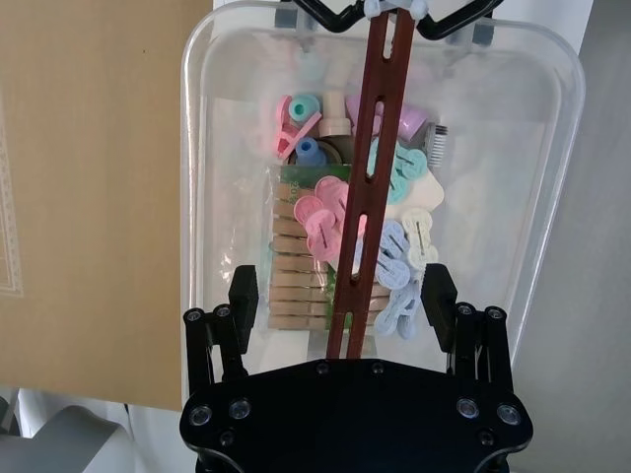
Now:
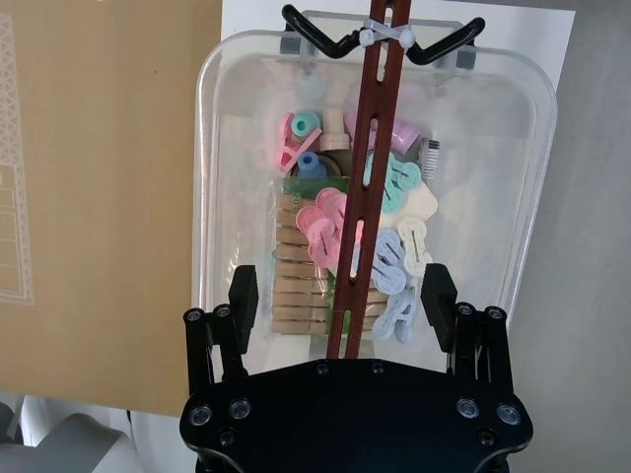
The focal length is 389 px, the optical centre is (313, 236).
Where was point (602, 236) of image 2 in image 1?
[612, 225]
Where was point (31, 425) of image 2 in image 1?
[27, 416]
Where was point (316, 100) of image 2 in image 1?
[316, 81]
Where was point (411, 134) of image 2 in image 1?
[417, 119]
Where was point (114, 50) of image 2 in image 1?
[99, 27]
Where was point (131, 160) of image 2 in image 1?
[120, 146]
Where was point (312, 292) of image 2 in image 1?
[310, 286]
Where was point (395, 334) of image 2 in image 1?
[398, 330]
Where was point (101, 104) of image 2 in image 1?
[86, 87]
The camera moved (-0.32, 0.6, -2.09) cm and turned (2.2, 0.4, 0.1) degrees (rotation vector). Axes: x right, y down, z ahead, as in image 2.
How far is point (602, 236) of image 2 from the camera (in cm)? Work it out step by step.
Match in image 1: (612, 225)
Lens distortion: small
Corrected for the turn = (612, 225) rotated by (-2.2, -0.4, -0.1) degrees = (608, 239)
Parallax in x = 608 − 602 = 6 px, too small to triangulate
Depth ≈ 92.8 cm
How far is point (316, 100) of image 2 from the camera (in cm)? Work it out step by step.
Match in image 1: (316, 81)
Lens distortion: small
Corrected for the turn = (316, 81) rotated by (-2.2, -0.4, -0.1) degrees = (313, 98)
Parallax in x = 313 − 316 = -3 px, too small to triangulate
Depth ≈ 35.6 cm
